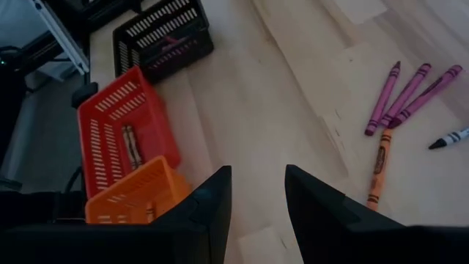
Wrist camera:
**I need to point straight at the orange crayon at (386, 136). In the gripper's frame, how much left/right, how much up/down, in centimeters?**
Shift 14.0 centimeters right and 3.1 centimeters down.

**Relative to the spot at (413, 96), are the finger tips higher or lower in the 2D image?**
The finger tips are lower in the 2D image.

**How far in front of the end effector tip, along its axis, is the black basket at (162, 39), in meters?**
Approx. 0.348 meters.

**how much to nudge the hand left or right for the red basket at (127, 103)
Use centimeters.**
I'd say 17.6 centimeters left.

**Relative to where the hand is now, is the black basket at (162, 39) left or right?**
My answer: left.

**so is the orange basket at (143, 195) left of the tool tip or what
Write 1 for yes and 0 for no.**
1

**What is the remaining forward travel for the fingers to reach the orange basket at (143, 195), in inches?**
Approx. 6.1 inches.

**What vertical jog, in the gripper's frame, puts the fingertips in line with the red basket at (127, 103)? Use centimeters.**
Move the gripper 3.0 centimeters down.

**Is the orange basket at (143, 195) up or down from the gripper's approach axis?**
You'd move down.

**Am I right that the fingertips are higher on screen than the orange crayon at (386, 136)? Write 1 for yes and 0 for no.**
0.

